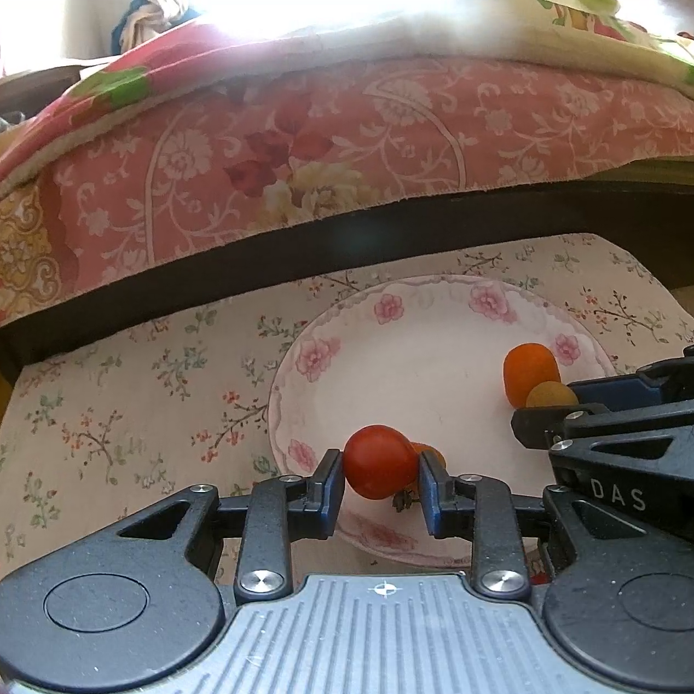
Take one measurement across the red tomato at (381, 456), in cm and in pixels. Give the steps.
Actual size ≈ 2.7 cm
Opposite edges: (376, 499), (385, 425)
Apparent size = √((385 − 376)² + (499 − 425)²) = 75 px
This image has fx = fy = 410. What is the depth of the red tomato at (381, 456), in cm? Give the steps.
Distance = focal length × actual size ÷ apparent size = 410 × 2.7 ÷ 75 = 14.8 cm
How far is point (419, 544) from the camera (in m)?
0.157
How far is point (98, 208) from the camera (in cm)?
24.5
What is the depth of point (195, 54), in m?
0.202
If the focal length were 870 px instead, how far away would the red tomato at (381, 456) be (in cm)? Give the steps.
Distance = focal length × actual size ÷ apparent size = 870 × 2.7 ÷ 75 = 31.3 cm
